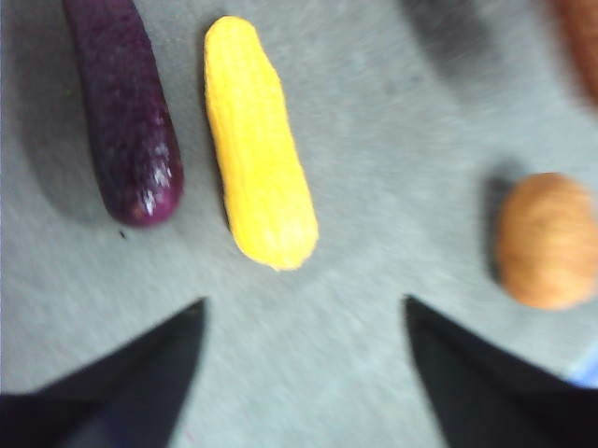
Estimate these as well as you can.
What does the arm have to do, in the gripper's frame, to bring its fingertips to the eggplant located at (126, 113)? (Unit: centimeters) 8.5cm left, 5.0cm up, 9.3cm forward
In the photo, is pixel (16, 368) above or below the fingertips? below
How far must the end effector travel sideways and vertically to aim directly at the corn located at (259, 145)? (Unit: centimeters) 2.5cm left, 3.3cm up
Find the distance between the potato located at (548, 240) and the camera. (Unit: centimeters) about 27.2cm
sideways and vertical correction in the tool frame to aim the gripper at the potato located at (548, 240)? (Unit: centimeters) 15.4cm right, 3.3cm down
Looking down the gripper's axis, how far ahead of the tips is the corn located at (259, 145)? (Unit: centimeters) about 10.8cm
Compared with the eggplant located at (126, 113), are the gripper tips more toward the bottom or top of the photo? bottom
